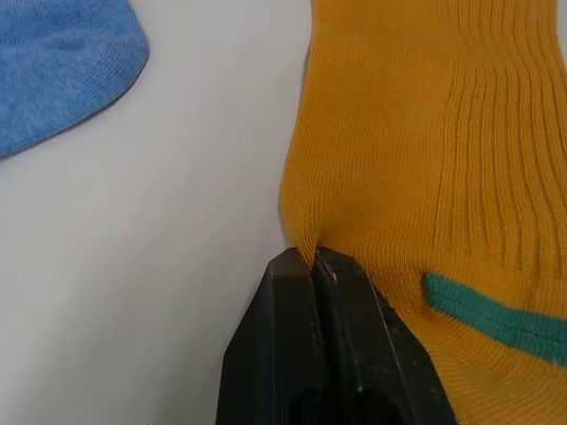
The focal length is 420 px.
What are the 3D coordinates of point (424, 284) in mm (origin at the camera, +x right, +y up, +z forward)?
(31, -16, 93)

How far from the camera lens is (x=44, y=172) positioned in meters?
0.111

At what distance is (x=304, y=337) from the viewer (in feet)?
0.204

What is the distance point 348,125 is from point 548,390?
0.075 meters

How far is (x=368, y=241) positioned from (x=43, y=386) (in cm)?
7.7

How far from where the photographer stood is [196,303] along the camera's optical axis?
94 millimetres

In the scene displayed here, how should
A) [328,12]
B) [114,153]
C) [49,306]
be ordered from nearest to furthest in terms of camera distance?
[49,306]
[114,153]
[328,12]

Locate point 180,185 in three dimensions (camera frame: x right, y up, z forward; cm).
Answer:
(-2.7, 0.7, 10.9)

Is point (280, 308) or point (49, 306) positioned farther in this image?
point (49, 306)

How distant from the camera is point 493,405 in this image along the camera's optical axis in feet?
0.253

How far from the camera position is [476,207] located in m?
0.102

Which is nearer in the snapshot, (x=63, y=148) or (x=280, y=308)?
(x=280, y=308)

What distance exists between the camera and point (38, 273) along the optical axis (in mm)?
97

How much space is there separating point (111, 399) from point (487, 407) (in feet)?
0.241

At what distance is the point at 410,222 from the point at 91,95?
95 mm

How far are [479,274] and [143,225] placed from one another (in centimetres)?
8.0

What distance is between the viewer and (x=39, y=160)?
112 mm

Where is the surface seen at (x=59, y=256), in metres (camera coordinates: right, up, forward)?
(-0.054, -0.011, 0.099)

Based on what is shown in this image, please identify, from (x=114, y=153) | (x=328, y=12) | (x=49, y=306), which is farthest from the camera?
(x=328, y=12)

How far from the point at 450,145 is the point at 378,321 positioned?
2.54 inches

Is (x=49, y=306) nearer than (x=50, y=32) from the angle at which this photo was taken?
Yes

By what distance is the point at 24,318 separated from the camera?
92mm

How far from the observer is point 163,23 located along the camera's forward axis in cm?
14.2
